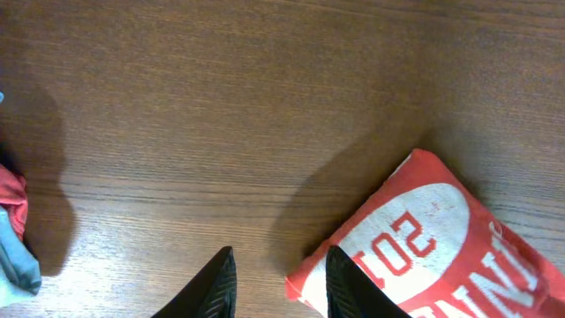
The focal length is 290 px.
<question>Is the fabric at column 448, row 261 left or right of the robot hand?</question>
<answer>right</answer>
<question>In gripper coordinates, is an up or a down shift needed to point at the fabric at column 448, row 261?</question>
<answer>down</answer>
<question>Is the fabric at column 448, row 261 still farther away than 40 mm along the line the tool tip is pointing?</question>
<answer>yes</answer>
